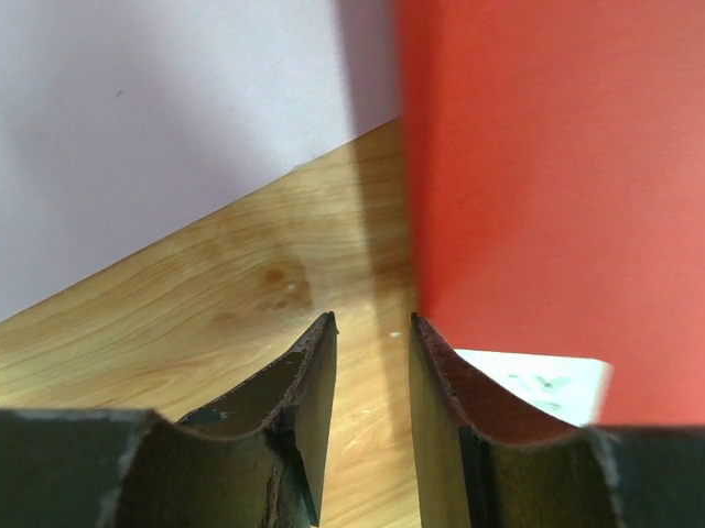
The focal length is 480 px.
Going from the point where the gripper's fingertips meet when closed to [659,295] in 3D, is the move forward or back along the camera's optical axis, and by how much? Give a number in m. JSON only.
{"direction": "forward", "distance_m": 0.033}

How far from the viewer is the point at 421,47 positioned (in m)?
0.123

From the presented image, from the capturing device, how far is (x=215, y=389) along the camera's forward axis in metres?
0.154

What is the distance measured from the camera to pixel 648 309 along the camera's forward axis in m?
0.186

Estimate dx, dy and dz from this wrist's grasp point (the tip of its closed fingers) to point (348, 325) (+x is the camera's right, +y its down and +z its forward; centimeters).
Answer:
(-0.7, 0.2, 1.6)

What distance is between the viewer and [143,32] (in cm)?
9.7

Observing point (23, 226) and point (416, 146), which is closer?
point (23, 226)

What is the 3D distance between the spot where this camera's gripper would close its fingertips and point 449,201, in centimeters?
4.7

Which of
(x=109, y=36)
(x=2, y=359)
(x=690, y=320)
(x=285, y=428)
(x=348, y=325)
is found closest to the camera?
(x=285, y=428)

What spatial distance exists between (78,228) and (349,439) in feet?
0.448

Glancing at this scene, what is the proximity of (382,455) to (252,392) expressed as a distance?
152 mm

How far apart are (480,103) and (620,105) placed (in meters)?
0.045

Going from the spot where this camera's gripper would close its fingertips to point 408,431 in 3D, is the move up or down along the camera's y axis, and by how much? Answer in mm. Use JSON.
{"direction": "down", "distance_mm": 59}

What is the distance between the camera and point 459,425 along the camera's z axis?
6.8cm

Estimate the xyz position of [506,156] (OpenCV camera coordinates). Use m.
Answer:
(0.048, -0.033, 0.146)

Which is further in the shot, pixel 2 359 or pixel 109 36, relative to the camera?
pixel 2 359

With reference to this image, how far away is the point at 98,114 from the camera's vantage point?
3.97 inches

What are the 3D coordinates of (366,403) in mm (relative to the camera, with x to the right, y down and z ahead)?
(6, 57, 193)

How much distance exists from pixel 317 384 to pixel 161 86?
7.0cm

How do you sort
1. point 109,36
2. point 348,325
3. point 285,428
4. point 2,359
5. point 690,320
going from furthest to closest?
point 690,320, point 348,325, point 2,359, point 109,36, point 285,428

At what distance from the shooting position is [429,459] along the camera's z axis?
0.093 meters

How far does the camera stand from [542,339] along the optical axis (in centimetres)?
18.9

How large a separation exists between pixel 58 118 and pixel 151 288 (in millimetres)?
46

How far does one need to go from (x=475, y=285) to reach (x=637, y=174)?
6.6cm

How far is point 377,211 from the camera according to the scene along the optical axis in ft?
0.475

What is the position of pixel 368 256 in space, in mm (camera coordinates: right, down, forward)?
(5, -2, 153)

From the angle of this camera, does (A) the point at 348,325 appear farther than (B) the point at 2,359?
Yes
